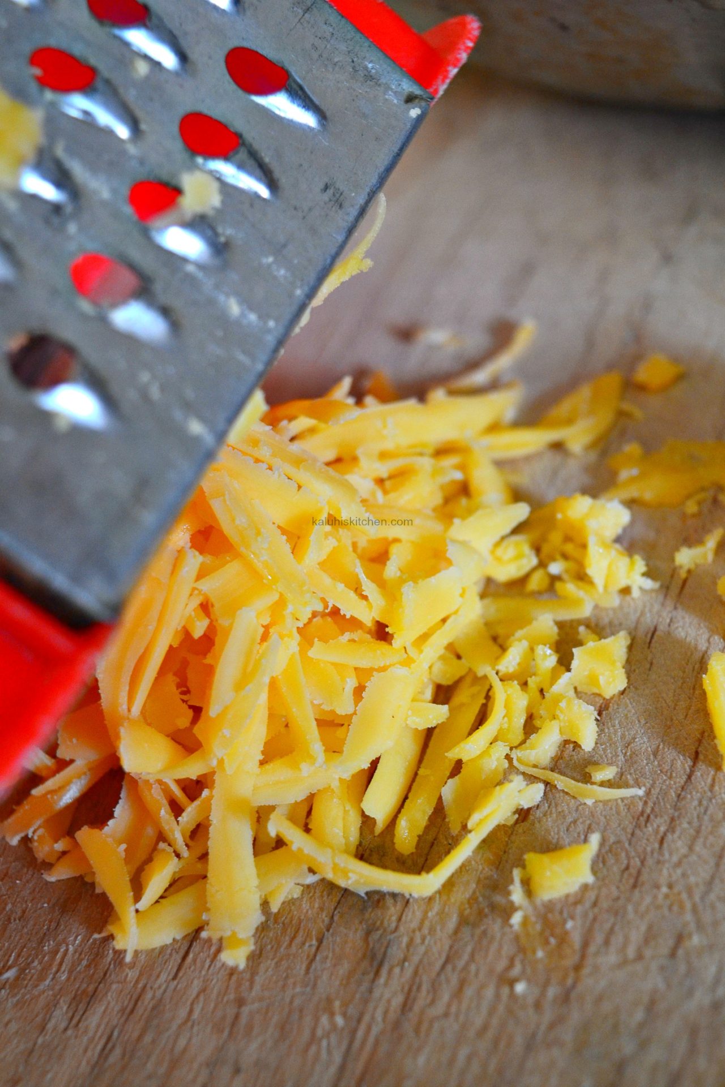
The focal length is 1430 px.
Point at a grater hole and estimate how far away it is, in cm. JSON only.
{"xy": [58, 380], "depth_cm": 15.7}
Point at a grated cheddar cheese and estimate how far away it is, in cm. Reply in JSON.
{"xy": [557, 871], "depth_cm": 17.6}
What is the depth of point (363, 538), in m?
0.203
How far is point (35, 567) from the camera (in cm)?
14.9
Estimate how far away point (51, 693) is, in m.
0.155
